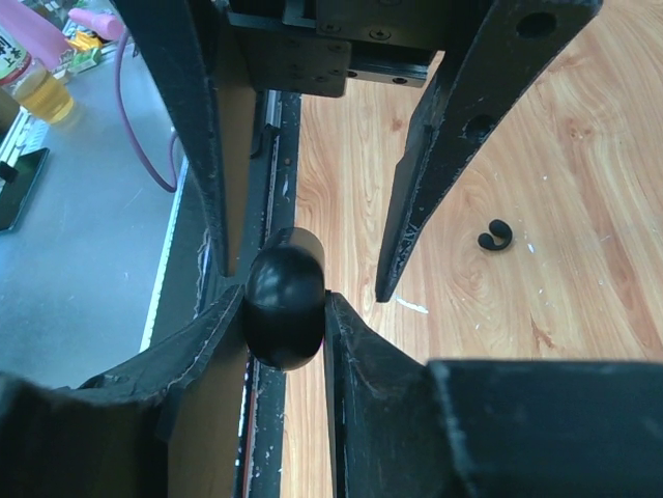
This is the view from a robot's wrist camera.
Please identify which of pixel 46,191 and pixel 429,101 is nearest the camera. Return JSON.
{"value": "pixel 429,101"}
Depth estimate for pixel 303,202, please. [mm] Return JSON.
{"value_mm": 475}
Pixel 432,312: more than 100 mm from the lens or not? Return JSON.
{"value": true}
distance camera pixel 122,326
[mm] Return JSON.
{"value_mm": 471}
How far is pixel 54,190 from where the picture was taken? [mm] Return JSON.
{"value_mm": 660}
